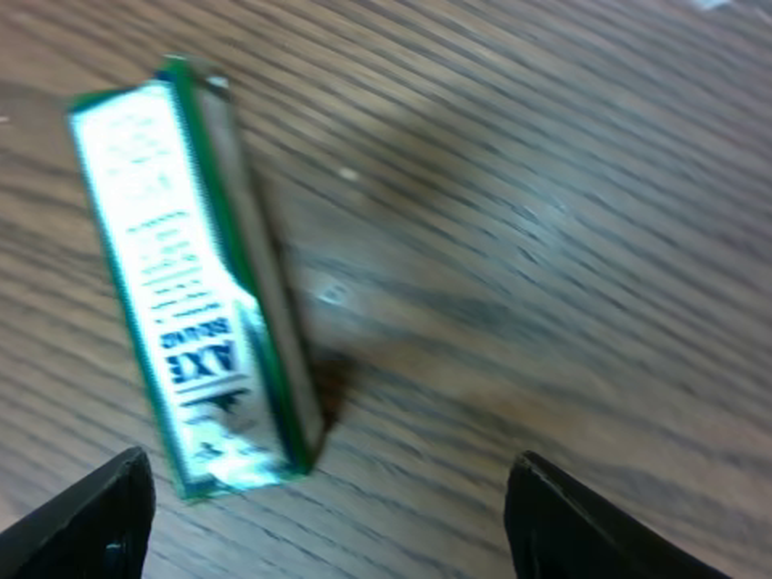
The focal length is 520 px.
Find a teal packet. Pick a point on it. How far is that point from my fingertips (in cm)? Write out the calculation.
Where the fingertips would meet: pixel (325, 479), depth ≈ 9.5 cm
Teal packet: pixel (182, 227), depth ≈ 10.8 cm
Ahead = object depth − fingertip depth = 10.8 − 9.5 = 1.3 cm
Right of the fingertips ≈ -3.0 cm
Down from the fingertips ≈ -4.7 cm
Total distance = √(ahead² + right² + down²) = √(1.3² + (-3.0)² + (-4.7)²) = 5.7 cm
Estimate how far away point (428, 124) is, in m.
0.124
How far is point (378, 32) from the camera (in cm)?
12.4
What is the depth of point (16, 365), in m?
0.149
